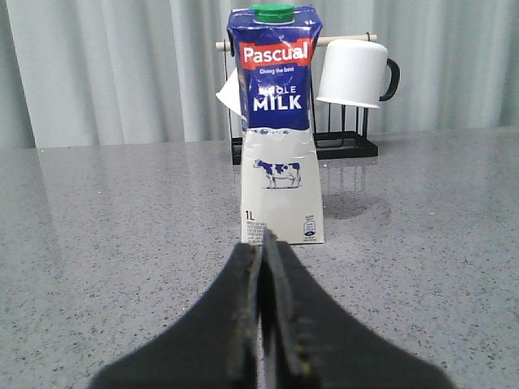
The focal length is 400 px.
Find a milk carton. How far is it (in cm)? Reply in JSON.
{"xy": [272, 36], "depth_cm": 29.9}
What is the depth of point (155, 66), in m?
0.760
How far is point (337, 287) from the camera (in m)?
0.292
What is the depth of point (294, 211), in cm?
33.9
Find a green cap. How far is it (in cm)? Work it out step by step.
Position in the image: (276, 16)
Edges: (255, 12), (293, 12)
Span in pixels = 293 − 255 = 38 px
Real span ≈ 2.8 cm
Distance = focal length × real span ÷ span in pixels = 400 × 2.8 ÷ 38 = 29.5 cm
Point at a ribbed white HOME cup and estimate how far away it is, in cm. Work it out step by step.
Position in the image: (353, 68)
Edges: (347, 104), (358, 41)
Span in pixels = √((358 − 347)² + (104 − 41)²) = 64 px
Real span ≈ 8.5 cm
Distance = focal length × real span ÷ span in pixels = 400 × 8.5 ÷ 64 = 53.1 cm
